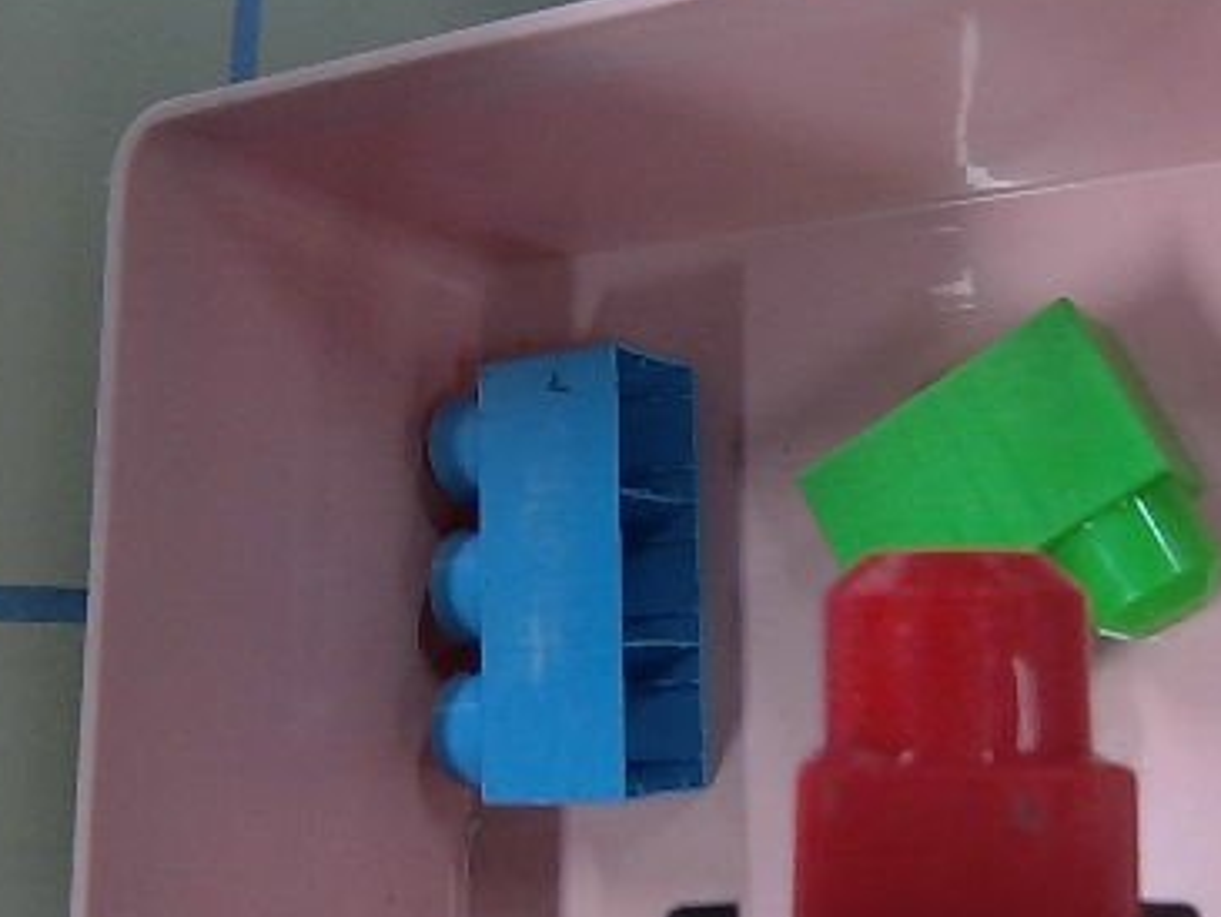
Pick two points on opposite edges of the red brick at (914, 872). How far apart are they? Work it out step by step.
Physical size ≈ 3.2 cm
Endpoints: (792, 868), (1140, 880)
Apparent size = √((1140 − 792)² + (880 − 868)²) = 348 px
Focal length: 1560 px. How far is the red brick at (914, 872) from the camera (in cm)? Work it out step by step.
Distance = focal length × physical size ÷ apparent size = 1560 × 3.2 ÷ 348 = 14.3 cm
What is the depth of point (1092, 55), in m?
0.263
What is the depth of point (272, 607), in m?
0.320
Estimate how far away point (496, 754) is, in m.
0.327
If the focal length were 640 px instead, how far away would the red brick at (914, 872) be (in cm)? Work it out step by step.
Distance = focal length × physical size ÷ apparent size = 640 × 3.2 ÷ 348 = 5.9 cm
